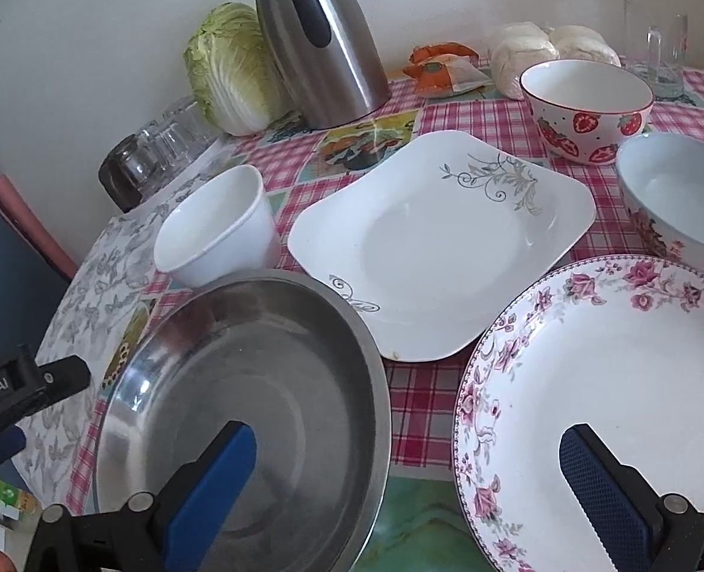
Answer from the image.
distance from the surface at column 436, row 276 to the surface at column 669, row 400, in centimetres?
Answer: 15.4
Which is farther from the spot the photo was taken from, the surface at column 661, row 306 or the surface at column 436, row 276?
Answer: surface at column 436, row 276
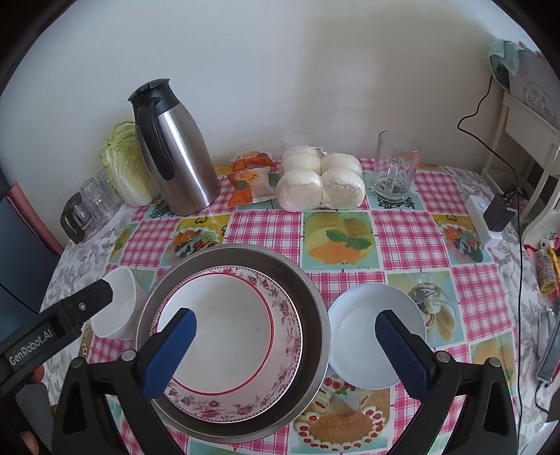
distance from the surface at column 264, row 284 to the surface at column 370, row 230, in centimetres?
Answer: 19.4
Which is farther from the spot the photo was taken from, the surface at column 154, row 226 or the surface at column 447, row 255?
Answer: surface at column 154, row 226
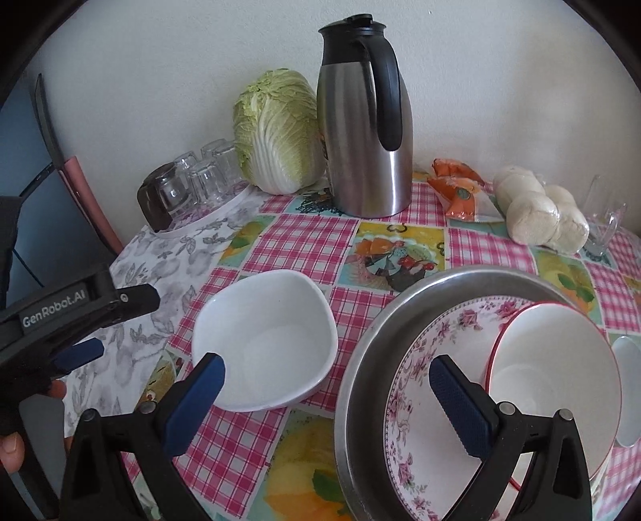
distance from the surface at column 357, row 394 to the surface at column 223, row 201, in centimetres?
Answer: 40.9
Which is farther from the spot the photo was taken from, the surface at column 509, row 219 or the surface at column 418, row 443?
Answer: surface at column 509, row 219
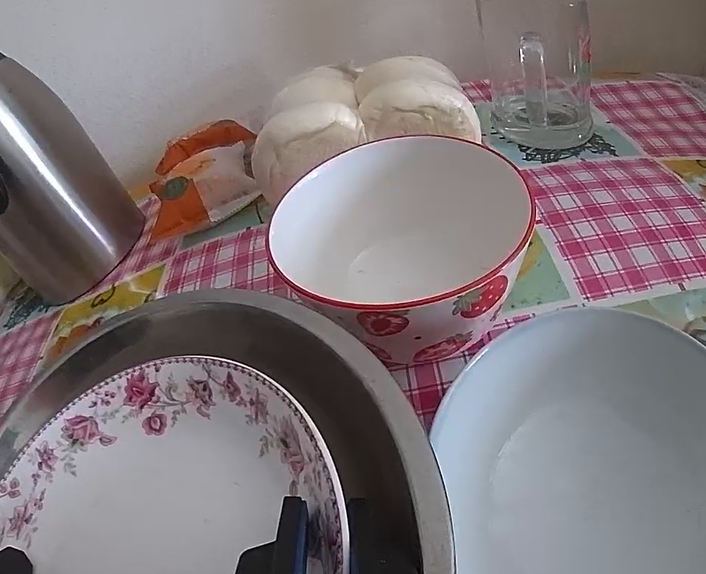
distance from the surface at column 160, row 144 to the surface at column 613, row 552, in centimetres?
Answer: 52.8
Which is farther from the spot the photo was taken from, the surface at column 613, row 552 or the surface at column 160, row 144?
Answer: surface at column 160, row 144
